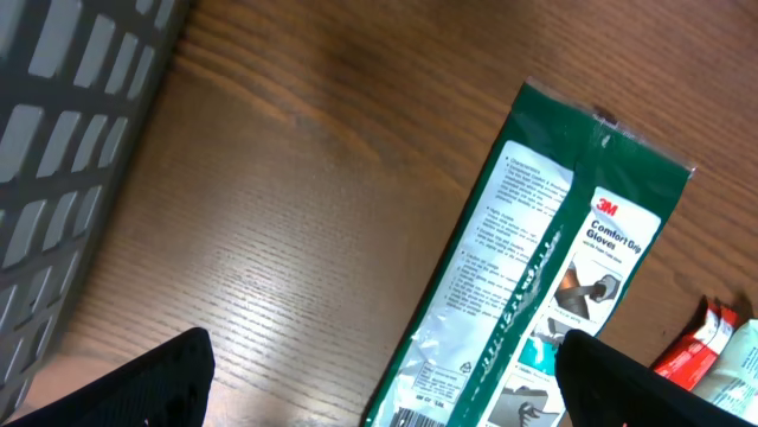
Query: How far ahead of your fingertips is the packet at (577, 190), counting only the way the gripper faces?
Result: Approx. 16.6 centimeters.
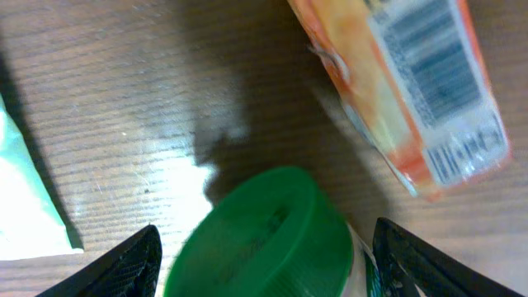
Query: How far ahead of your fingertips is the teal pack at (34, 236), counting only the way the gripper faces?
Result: Approx. 3.1 centimeters.
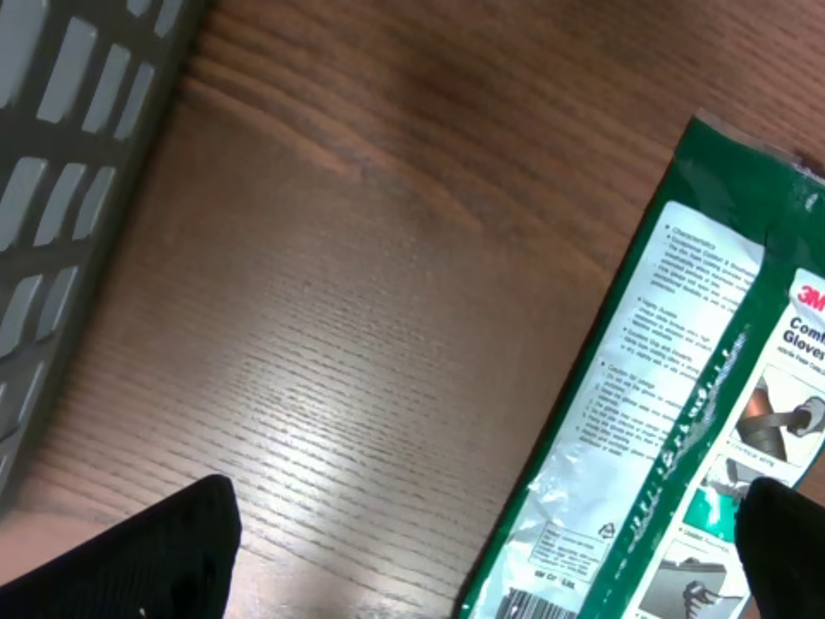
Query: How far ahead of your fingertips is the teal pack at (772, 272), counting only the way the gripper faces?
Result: Approx. 16.7 centimeters.
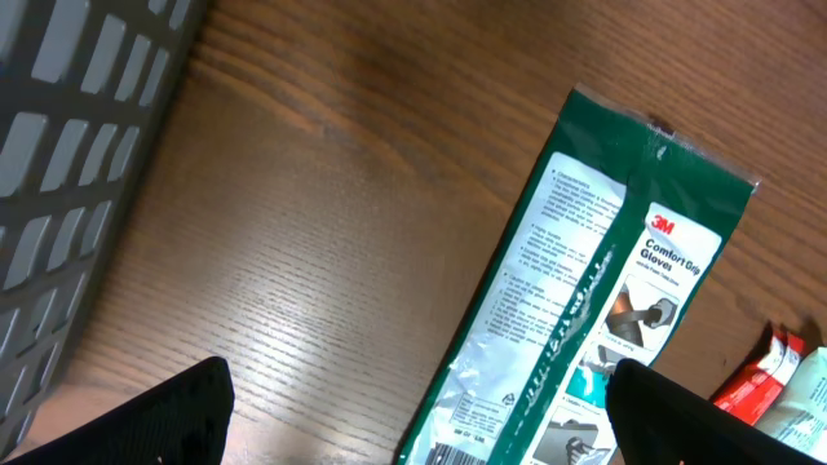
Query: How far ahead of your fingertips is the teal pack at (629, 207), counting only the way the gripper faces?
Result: Approx. 16.6 centimeters.
